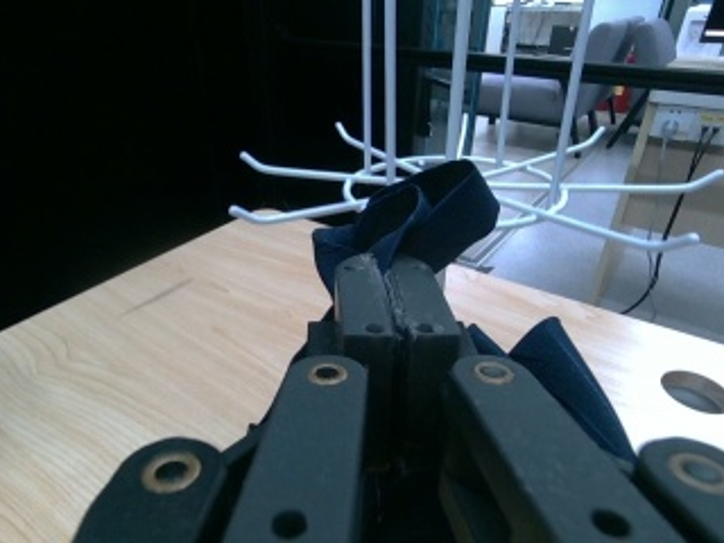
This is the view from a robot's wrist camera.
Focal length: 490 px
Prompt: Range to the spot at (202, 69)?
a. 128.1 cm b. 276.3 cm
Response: a.

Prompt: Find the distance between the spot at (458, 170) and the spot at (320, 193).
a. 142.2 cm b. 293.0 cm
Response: a.

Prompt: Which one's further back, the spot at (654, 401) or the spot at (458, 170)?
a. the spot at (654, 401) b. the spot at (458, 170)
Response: a.

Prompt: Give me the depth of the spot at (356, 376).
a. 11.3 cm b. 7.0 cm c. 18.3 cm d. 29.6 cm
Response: b.

